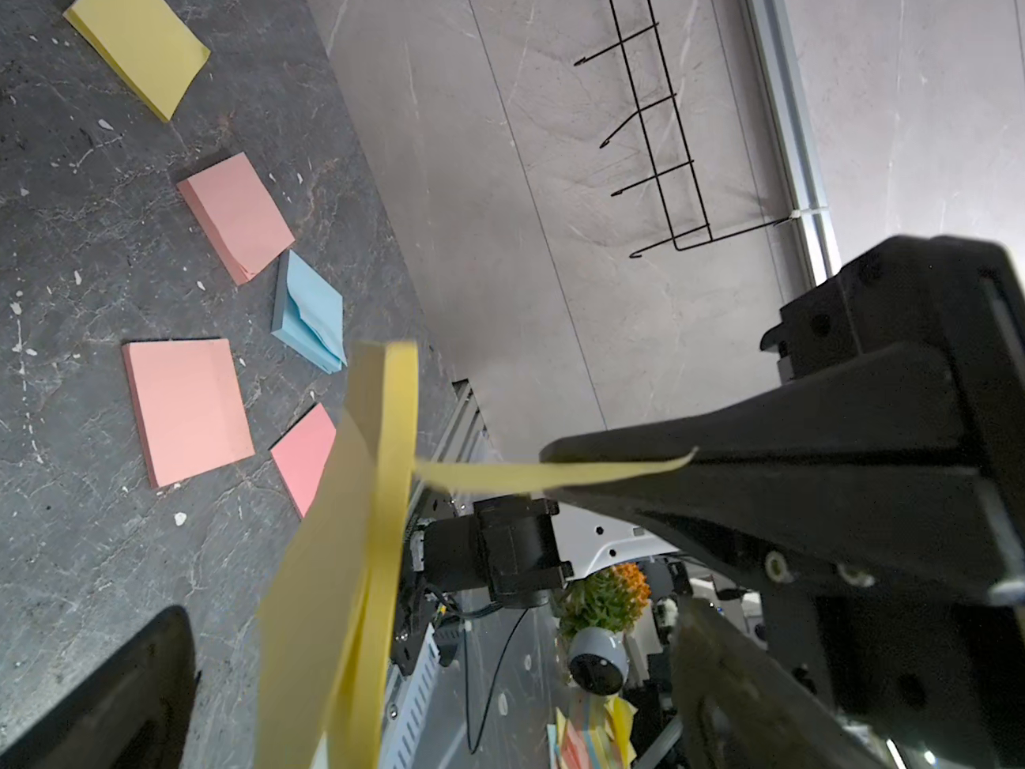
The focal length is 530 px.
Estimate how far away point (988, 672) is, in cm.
10.3
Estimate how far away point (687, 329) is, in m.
0.695
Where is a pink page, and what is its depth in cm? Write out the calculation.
Location: (186, 393)
Opposite edges: (173, 341), (203, 472)
Size in pixels = sqrt((203 - 173)^2 + (472 - 341)^2) = 134 px
True size ≈ 7.5 cm
Depth = focal length * true size / size in pixels = 530 * 7.5 / 134 = 29.7 cm
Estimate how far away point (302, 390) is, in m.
0.426
